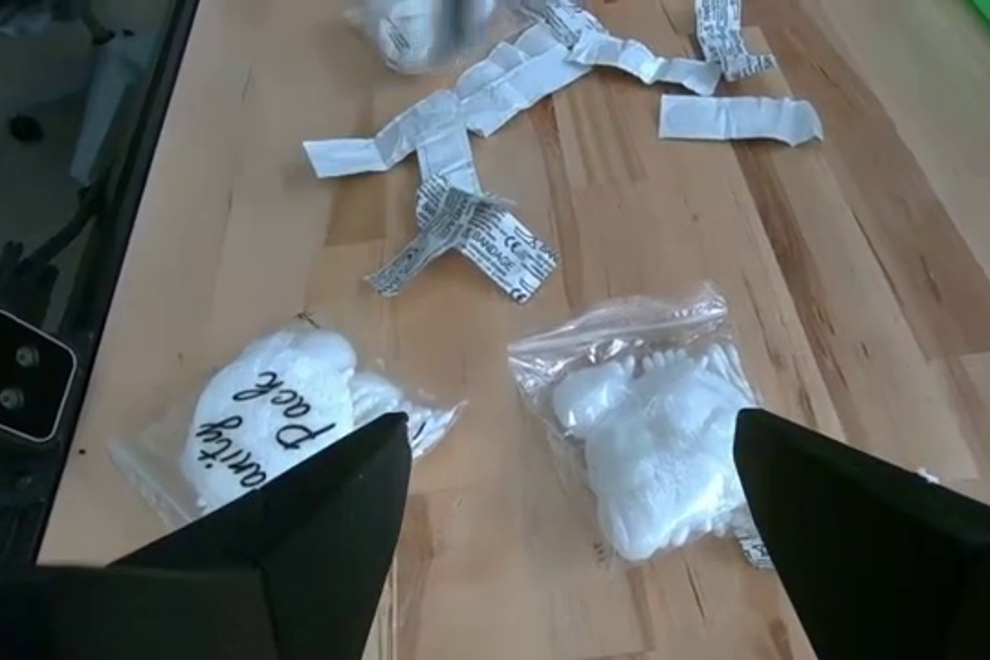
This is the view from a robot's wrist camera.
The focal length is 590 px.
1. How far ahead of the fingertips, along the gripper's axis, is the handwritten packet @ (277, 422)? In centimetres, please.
9.5 cm
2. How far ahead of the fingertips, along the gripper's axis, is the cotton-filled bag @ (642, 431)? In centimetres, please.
9.1 cm
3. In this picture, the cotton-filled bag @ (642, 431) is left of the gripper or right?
Right
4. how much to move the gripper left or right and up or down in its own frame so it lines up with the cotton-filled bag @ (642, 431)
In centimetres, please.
Right: 3.2 cm, down: 5.3 cm
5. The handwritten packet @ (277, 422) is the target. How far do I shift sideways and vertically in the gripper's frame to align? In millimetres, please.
Left: 101 mm, down: 52 mm
